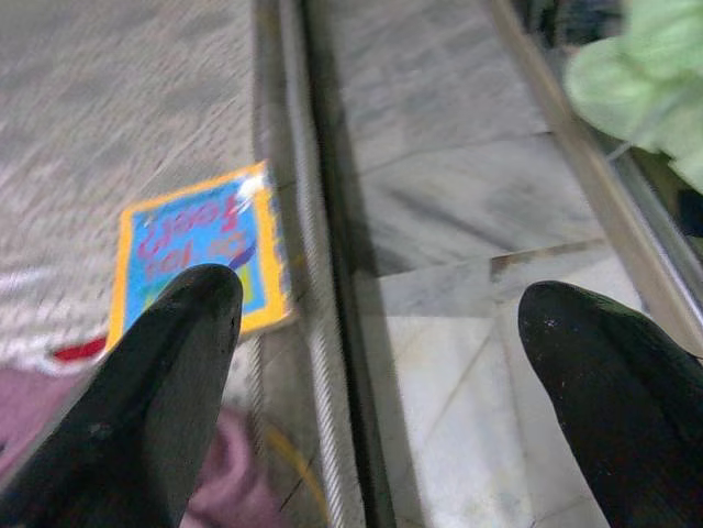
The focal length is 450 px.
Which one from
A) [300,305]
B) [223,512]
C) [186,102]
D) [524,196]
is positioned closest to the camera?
[223,512]

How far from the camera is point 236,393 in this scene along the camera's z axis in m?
0.33

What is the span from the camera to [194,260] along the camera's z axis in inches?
15.76

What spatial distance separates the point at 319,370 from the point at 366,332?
429mm

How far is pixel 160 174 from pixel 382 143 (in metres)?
0.61

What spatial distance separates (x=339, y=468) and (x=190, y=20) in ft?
2.08

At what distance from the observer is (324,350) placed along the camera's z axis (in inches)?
15.71

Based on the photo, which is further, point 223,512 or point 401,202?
point 401,202

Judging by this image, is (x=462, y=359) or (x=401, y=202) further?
(x=401, y=202)

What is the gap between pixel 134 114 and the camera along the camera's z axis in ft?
1.83

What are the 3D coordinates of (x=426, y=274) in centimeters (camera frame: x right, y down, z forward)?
(13.4, 2.2, 84.1)

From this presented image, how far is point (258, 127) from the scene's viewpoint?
0.50 meters

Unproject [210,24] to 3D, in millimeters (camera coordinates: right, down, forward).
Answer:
(-203, -335, 632)

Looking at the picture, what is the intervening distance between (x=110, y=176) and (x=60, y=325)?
0.594 ft

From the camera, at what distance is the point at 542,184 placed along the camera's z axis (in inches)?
34.69

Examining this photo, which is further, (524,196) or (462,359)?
(524,196)

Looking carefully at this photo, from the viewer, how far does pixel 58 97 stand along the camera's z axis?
24.64 inches

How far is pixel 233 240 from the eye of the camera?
0.40 metres

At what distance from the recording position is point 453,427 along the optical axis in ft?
2.33

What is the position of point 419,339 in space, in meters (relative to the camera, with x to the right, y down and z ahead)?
(0.113, 0.133, 0.788)

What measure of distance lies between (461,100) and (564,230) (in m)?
0.39

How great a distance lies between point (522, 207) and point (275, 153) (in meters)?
0.56

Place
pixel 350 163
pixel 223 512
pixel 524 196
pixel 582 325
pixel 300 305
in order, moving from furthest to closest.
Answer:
pixel 350 163 > pixel 524 196 > pixel 300 305 > pixel 223 512 > pixel 582 325
